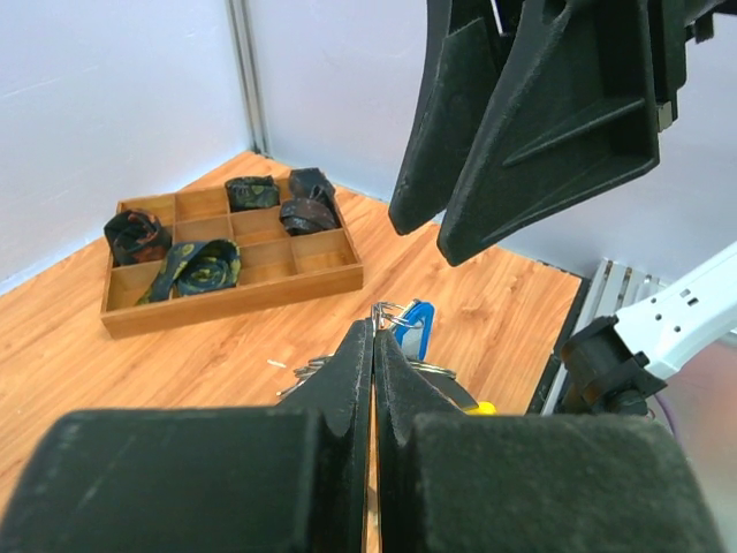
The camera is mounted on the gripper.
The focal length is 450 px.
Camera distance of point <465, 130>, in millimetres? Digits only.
181
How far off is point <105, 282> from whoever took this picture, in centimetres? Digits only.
60.3
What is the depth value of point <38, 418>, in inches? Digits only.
20.1
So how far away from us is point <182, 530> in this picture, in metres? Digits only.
0.029
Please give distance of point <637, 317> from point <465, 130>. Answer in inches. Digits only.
13.1
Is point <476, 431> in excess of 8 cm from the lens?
no
